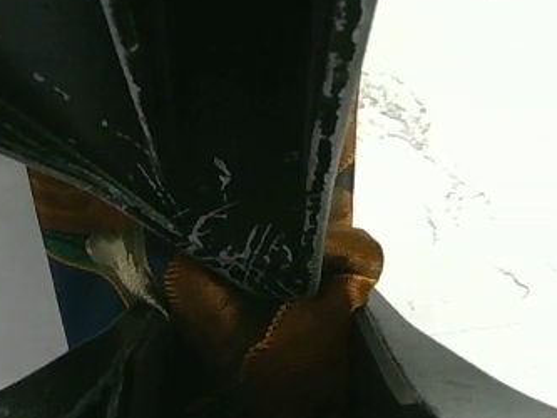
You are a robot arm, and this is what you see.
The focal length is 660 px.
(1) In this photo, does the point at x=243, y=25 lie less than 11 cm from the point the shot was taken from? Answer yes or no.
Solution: Yes.
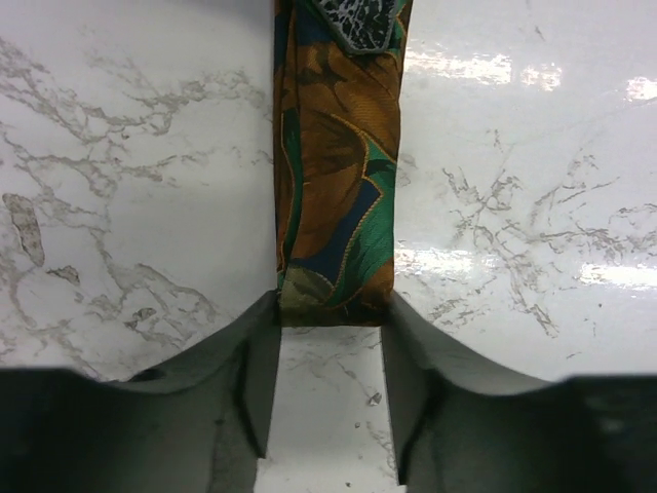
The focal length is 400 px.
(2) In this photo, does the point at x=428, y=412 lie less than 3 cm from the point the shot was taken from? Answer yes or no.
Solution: No.
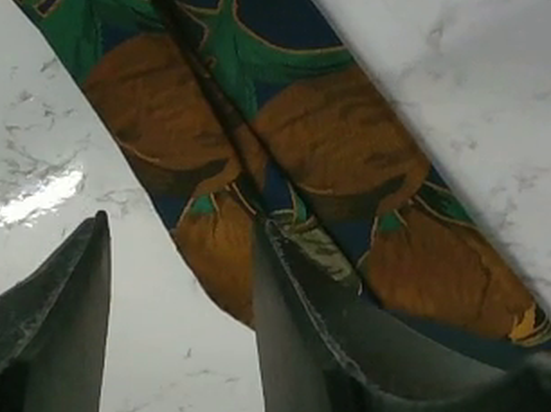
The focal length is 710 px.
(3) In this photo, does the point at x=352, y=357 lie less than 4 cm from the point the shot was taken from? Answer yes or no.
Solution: No.
